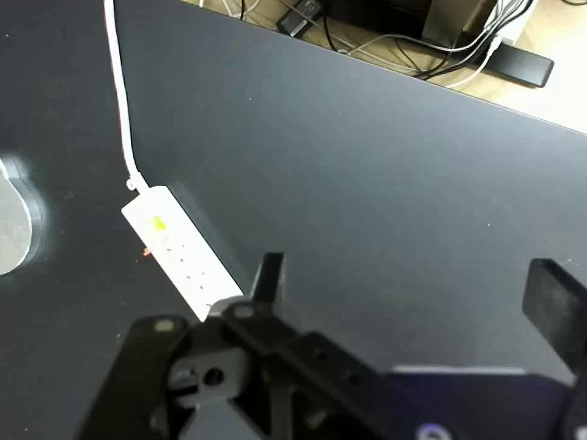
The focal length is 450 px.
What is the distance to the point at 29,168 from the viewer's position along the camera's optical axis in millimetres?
620

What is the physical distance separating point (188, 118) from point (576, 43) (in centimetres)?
108.0

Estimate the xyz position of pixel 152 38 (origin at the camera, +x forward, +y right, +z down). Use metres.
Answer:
(0.554, -0.168, -0.218)

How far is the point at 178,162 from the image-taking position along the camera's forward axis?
57.4 cm

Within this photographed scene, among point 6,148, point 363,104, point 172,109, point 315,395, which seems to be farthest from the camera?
point 6,148

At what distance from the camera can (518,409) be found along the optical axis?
0.273 ft

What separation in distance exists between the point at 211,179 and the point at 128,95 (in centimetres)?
14.6

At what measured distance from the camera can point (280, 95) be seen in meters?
0.53

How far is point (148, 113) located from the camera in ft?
1.87

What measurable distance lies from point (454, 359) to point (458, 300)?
0.07 metres

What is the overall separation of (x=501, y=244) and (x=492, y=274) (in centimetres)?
3.7

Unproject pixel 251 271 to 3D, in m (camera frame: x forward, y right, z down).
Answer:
(0.579, -0.053, 0.066)

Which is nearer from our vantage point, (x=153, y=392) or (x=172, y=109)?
(x=153, y=392)

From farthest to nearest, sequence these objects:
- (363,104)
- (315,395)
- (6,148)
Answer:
(6,148), (363,104), (315,395)

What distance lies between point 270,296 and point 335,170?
0.42 m

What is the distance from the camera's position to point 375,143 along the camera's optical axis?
520 millimetres

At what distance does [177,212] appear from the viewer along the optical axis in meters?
0.57

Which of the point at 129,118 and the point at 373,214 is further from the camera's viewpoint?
the point at 129,118

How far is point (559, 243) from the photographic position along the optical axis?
1.622 feet

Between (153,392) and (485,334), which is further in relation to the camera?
(485,334)

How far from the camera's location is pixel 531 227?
1.634 feet

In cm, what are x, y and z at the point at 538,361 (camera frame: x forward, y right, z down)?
(52.1, 29.5, 17.1)

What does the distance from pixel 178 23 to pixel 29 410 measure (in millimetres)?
590
